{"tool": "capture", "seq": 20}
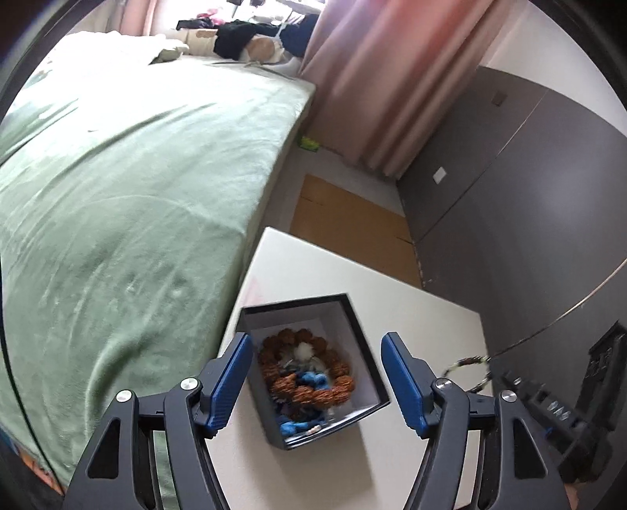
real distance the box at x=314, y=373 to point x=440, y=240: 1069 mm
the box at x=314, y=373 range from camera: 202 mm
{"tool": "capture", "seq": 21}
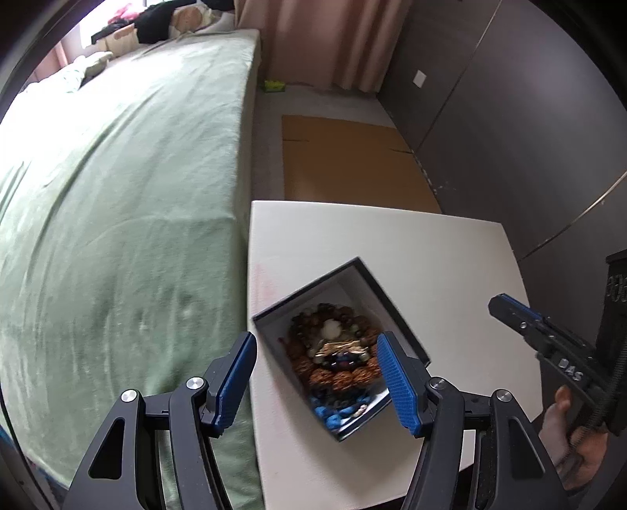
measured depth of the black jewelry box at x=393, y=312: 195 mm
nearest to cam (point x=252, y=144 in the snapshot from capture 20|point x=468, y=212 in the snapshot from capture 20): point x=252, y=144 in the snapshot from capture 20
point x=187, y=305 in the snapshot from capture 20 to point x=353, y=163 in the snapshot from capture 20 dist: 1544 mm
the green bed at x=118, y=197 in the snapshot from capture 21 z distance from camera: 249 mm
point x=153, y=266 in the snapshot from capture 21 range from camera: 223 mm
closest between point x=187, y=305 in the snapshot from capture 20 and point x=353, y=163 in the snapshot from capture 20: point x=187, y=305 in the snapshot from capture 20
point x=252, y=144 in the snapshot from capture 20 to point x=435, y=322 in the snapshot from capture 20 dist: 481 mm
